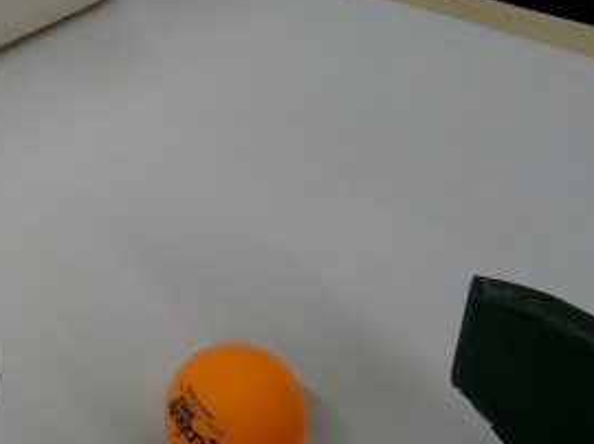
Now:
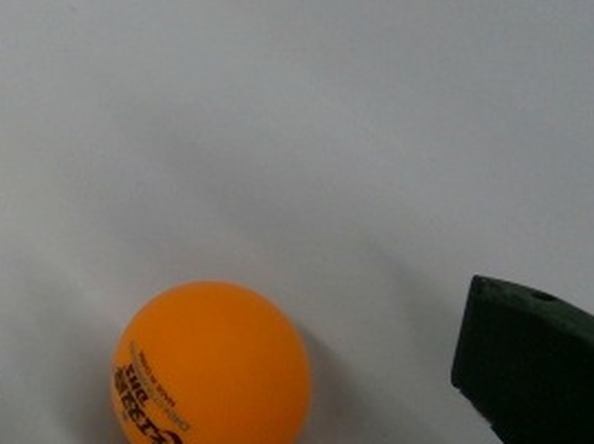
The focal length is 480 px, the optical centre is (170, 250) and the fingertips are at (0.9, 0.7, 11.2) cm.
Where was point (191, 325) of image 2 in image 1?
[222, 367]
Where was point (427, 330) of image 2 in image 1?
[400, 382]
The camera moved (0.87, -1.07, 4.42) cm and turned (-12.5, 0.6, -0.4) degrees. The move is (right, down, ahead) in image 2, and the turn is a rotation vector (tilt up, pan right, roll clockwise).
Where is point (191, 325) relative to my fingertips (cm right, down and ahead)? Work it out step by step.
Match in image 1: (222, 367)
Lens distortion: small
Without the rotation = (222, 367) rotated by (12.5, -0.6, 0.4) degrees = (215, 260)
Parallax in y = 260 - 325 = -65 px
Pixels from centre = 260 - 250 = 10 px
Depth = (focal length * move down - pixels from centre * move ahead) / parallax = (480 * (-1.07) - 10 * 4.42) / (-65) = (-513.6 - 44.2) / (-65) = -557.8 / (-65) = 8.6 cm
Right of the camera = (x - centre x) * depth / focal length = (191 - 170) * 8.6 / 480 = 0.4 cm
Down from the camera = (y - centre y) * depth / focal length = (325 - 250) * 8.6 / 480 = 1.3 cm
From the fingertips = (right, down, depth) - fingertips = (0.4, 1.3, 8.6) - (0.9, 0.7, 11.2) = (-0.5, 0.6, -2.6) cm
Between the fingers? maybe
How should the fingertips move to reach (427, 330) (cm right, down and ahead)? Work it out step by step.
Match in image 1: (400, 382)
Lens distortion: small
Without the rotation = (400, 382) rotated by (12.5, -0.6, 0.4) degrees = (385, 275)
Parallax in y = 275 - 330 = -55 px
Pixels from centre = 275 - 250 = 25 px
Depth = (focal length * move down - pixels from centre * move ahead) / parallax = (480 * (-1.07) - 25 * 4.42) / (-55) = (-513.6 - 110.5) / (-55) = -624.1 / (-55) = 11.3 cm
Right of the camera = (x - centre x) * depth / focal length = (427 - 170) * 11.3 / 480 = 6.1 cm
Down from the camera = (y - centre y) * depth / focal length = (330 - 250) * 11.3 / 480 = 1.9 cm
From the fingertips = (right, down, depth) - fingertips = (6.1, 1.9, 11.3) - (0.9, 0.7, 11.2) = (5.2, 1.2, 0.1) cm
Between the fingers? no
